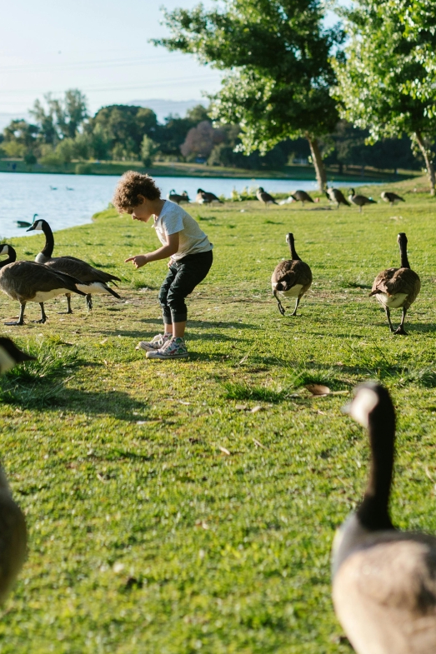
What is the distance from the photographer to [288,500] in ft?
19.3

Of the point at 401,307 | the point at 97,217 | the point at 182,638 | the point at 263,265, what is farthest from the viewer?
the point at 97,217

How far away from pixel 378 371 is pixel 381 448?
550 cm

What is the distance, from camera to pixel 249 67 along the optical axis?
43.3 m

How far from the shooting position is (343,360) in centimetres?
980

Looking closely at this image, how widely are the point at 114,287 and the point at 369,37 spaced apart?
30.4m

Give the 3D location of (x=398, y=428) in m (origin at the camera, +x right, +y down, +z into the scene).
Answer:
(1.56, 0.86, 7.50)

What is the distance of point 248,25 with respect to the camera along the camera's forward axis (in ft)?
141

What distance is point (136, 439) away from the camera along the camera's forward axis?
7172 millimetres

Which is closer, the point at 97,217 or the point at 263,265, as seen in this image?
the point at 263,265

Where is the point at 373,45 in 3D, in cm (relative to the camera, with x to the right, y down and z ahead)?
(790, -1427, 4062)

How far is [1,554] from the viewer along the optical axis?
3.52 meters

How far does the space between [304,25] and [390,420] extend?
144ft

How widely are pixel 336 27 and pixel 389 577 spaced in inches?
1793

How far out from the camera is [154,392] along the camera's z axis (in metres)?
8.58

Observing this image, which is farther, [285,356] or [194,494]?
[285,356]

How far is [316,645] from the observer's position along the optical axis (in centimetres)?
421

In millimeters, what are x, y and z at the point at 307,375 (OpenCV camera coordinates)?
(924, 478, 8827)

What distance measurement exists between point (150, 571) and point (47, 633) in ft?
2.53

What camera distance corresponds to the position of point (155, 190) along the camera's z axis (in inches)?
401

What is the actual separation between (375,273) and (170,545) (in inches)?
488

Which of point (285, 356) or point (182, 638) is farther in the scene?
point (285, 356)

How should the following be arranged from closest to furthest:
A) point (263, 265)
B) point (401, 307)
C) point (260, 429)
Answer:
point (260, 429)
point (401, 307)
point (263, 265)
